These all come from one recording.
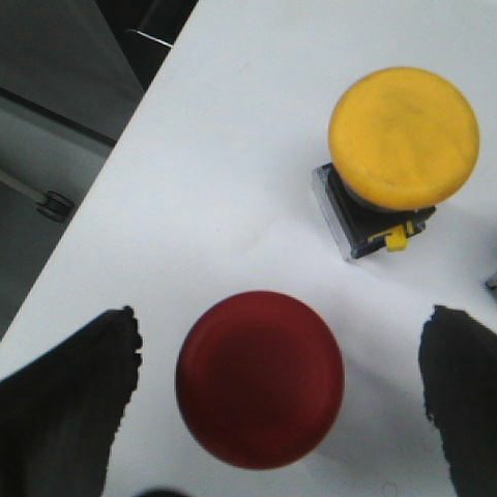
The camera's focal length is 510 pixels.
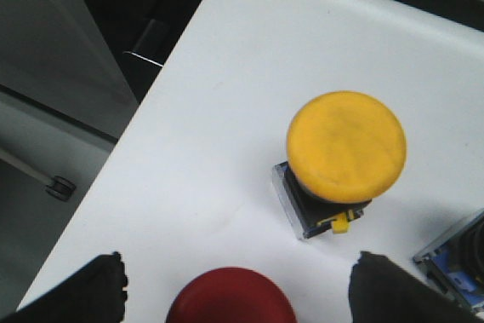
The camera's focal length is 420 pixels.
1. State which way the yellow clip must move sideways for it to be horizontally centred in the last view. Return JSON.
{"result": "left"}
